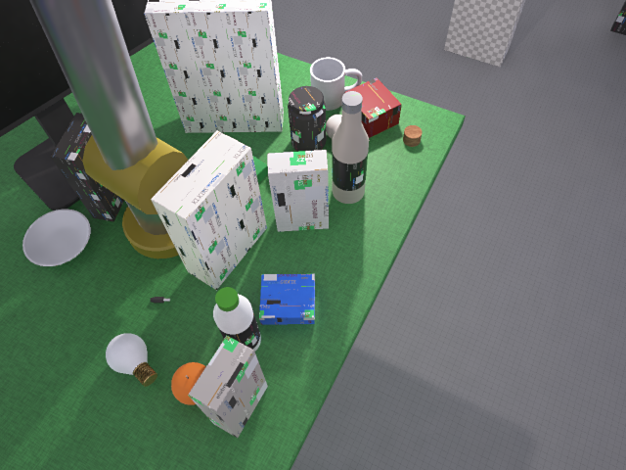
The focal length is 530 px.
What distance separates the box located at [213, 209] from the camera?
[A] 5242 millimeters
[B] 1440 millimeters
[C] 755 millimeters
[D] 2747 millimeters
[C] 755 millimeters
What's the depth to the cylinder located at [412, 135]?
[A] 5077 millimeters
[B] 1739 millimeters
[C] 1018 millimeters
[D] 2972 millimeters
[C] 1018 millimeters
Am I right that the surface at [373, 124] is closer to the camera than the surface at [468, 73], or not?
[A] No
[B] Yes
[B] Yes
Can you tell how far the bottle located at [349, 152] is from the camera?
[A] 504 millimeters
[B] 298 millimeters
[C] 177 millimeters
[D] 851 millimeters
[D] 851 millimeters
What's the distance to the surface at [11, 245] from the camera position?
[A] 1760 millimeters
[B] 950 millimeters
[B] 950 millimeters
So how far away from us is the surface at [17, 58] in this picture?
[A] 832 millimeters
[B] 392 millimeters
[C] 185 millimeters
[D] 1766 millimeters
[A] 832 millimeters
